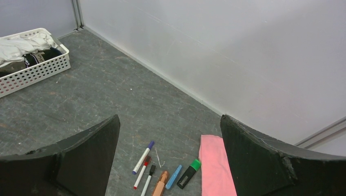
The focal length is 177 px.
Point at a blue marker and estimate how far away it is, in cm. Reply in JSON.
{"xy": [174, 176], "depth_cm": 53.8}
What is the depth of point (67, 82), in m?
0.698
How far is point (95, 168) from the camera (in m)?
0.102
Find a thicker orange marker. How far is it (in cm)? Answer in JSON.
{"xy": [161, 181], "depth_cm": 53.0}
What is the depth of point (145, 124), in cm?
65.4
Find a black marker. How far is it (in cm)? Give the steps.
Location: (186, 175)
Opposite edges: (178, 186), (199, 161)
Size in pixels = √((199 − 178)² + (186 − 161)²) = 33 px
Actual size ≈ 10.5 cm
Distance = focal length × actual size ÷ size in pixels = 177 × 10.5 ÷ 33 = 56.3 cm
